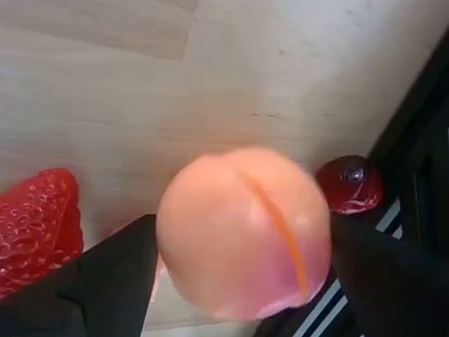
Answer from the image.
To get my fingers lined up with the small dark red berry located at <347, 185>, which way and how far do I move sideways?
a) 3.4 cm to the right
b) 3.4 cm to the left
a)
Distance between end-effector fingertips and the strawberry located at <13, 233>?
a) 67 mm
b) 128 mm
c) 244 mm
a)
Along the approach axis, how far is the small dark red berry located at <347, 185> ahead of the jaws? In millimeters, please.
15 mm
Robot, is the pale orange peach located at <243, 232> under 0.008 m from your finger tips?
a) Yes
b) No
b)
